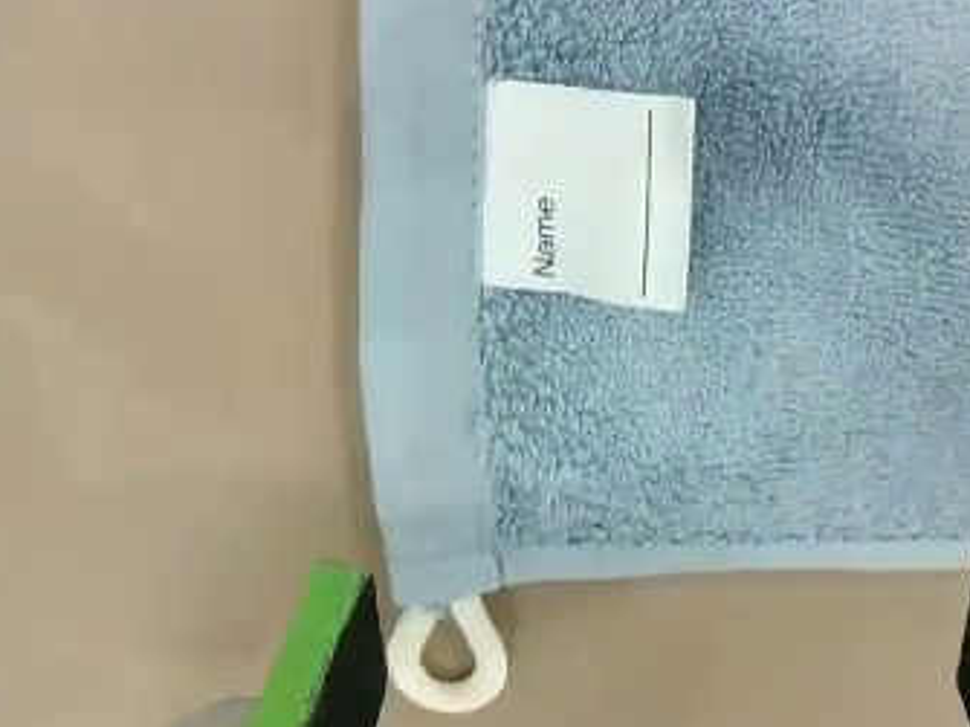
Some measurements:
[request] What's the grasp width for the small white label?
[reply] 3 cm
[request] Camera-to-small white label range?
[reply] 16 cm
